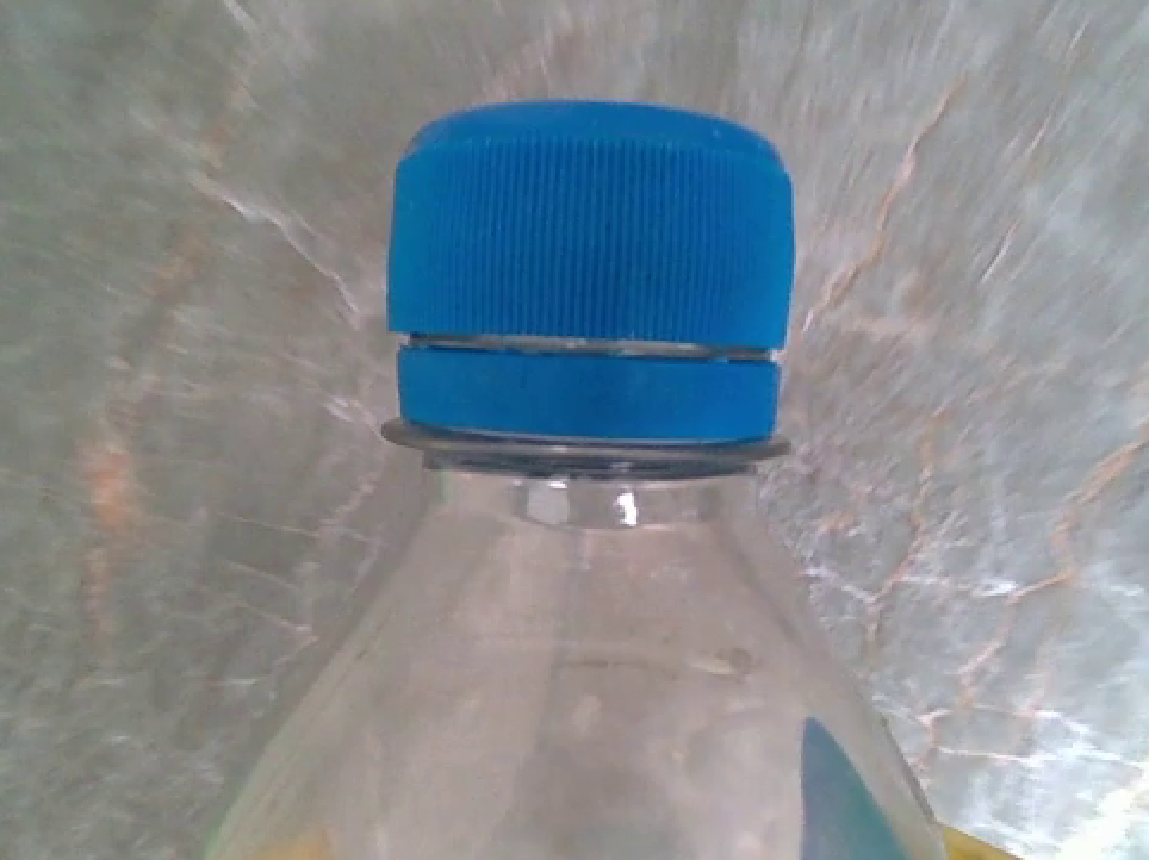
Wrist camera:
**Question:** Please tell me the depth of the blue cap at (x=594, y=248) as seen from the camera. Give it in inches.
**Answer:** Approximately 3 in.

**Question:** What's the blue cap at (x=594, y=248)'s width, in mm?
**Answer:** Best guess: 33 mm.

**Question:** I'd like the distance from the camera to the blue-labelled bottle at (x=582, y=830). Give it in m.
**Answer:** 0.06 m from the camera.

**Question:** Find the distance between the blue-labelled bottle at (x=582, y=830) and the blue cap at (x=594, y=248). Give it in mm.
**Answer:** It comes to 40 mm.

